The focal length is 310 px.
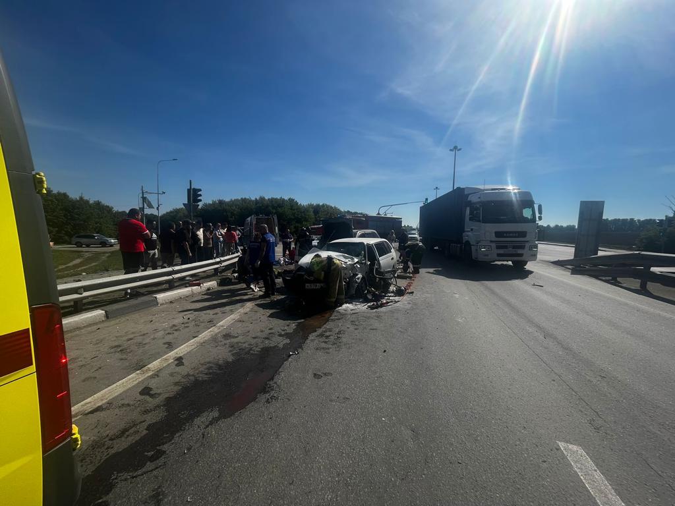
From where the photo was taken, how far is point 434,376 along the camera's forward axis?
3666mm

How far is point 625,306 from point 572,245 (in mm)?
42876

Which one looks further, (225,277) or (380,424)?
(225,277)

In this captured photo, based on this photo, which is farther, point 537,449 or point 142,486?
point 537,449

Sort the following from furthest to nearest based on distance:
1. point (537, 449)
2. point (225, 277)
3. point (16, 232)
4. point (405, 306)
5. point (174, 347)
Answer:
point (225, 277)
point (405, 306)
point (174, 347)
point (537, 449)
point (16, 232)

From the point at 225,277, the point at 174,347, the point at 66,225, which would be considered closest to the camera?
the point at 174,347

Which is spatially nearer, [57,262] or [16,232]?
[16,232]

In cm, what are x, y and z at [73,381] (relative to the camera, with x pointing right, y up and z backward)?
(-299, -146, -354)

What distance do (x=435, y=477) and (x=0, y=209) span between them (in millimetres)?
2800

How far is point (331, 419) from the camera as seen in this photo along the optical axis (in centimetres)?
283

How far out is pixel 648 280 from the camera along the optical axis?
9141 millimetres

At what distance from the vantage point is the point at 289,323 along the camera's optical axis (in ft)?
19.0

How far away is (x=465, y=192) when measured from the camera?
1495cm

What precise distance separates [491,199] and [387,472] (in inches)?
493

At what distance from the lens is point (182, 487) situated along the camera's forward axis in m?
2.07

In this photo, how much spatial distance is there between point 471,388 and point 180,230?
938cm

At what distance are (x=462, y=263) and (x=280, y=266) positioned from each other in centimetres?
913

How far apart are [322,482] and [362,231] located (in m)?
10.8

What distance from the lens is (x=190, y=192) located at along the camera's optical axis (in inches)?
521

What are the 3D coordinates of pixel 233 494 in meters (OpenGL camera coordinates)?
(-0.67, -1.56, -2.01)

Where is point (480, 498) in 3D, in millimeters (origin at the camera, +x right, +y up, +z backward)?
(919, -1574, -1999)

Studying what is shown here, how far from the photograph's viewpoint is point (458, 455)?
2.37 metres

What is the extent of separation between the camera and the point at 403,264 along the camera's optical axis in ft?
40.7
